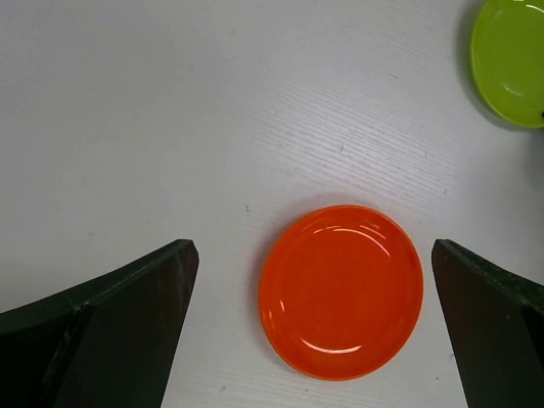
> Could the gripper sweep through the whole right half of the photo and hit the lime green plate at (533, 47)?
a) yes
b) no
a
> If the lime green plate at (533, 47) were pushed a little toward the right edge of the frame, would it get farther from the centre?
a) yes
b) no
a
